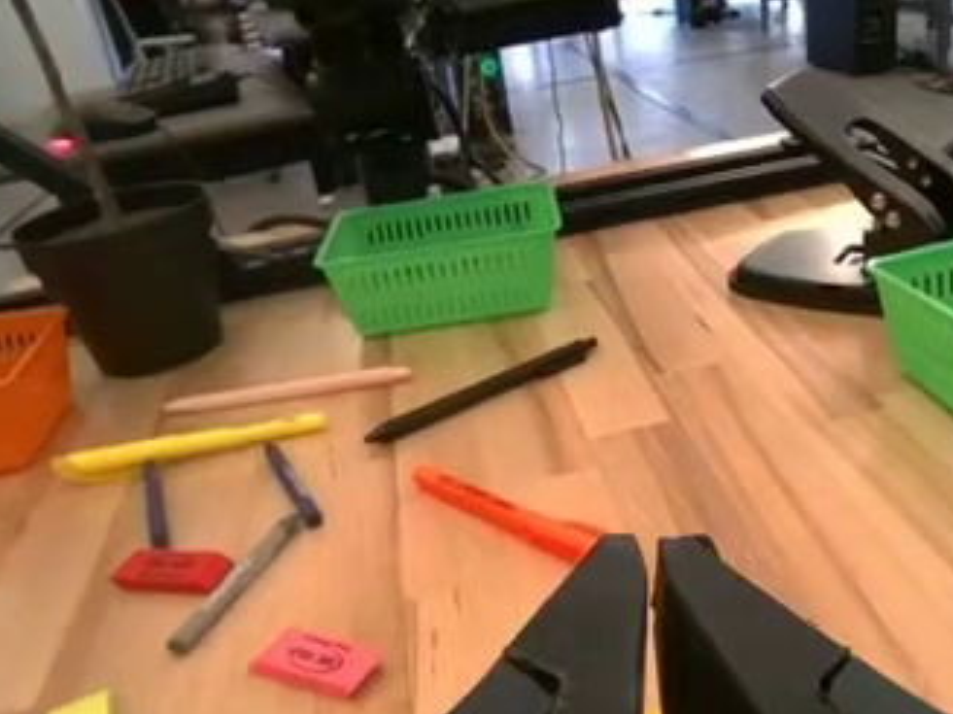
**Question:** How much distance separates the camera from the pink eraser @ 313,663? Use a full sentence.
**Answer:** The pink eraser @ 313,663 lies at roughly 0.336 m from the camera.

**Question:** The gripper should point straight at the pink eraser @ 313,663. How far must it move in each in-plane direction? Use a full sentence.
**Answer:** Centering the claw on the pink eraser @ 313,663 means moving it 0.101 m left and 0.147 m down.

